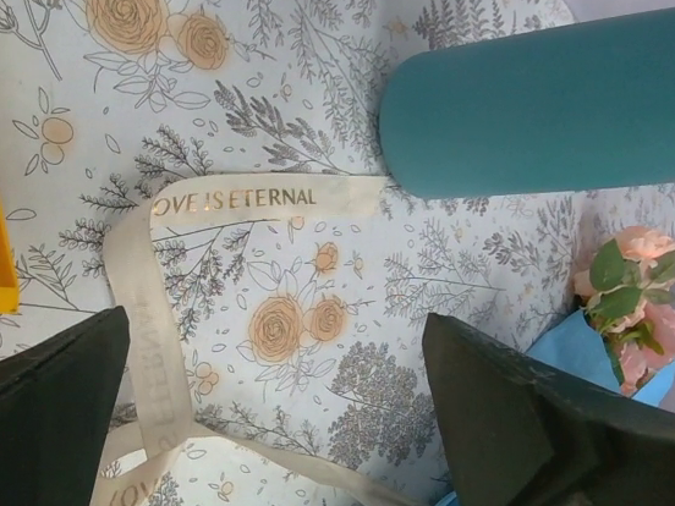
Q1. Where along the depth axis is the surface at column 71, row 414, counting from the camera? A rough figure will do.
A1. 0.11 m

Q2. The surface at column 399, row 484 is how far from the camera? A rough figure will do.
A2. 0.40 m

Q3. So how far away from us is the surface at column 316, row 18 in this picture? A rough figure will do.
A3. 0.31 m

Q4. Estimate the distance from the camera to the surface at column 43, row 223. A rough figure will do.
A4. 0.21 m

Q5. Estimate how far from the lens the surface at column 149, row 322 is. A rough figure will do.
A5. 0.25 m

